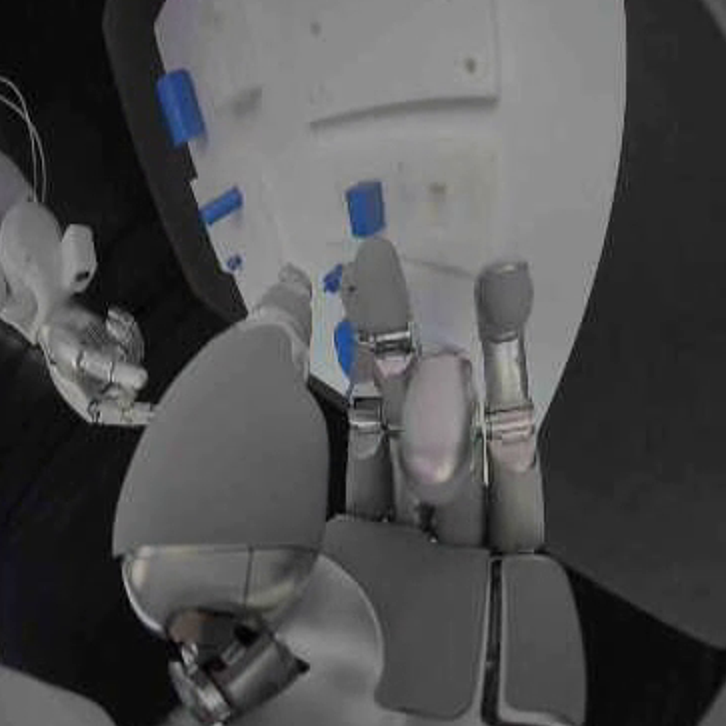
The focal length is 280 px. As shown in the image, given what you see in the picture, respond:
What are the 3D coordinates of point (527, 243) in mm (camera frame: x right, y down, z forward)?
(77, -44, 111)

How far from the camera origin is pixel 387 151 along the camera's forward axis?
0.12 meters

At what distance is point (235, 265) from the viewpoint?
0.869ft

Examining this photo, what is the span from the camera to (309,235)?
0.20 metres

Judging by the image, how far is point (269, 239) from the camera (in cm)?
22.0

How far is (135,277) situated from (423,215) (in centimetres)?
122.8

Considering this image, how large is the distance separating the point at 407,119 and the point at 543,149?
2.52 inches

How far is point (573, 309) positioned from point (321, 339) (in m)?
0.22

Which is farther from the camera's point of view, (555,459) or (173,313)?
(173,313)

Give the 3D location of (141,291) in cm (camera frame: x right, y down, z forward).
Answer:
(-93.0, -24.7, 90.5)

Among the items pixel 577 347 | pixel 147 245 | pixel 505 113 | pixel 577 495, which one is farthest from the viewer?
pixel 147 245

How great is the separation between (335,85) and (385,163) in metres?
0.04

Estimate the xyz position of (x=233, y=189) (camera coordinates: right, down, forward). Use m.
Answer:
(-0.110, -0.120, 0.201)

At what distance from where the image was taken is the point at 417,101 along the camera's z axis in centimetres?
9.8

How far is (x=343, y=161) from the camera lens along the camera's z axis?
0.467 feet

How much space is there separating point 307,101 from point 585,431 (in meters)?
0.23

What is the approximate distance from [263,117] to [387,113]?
4.05 inches

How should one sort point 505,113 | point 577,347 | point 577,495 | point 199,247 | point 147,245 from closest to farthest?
point 505,113
point 577,347
point 577,495
point 199,247
point 147,245

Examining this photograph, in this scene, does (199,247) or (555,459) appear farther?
(199,247)

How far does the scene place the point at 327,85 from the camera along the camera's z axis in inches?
4.61

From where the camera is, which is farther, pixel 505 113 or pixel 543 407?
pixel 543 407

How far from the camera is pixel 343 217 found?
0.16 meters

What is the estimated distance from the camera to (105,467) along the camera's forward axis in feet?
1.93
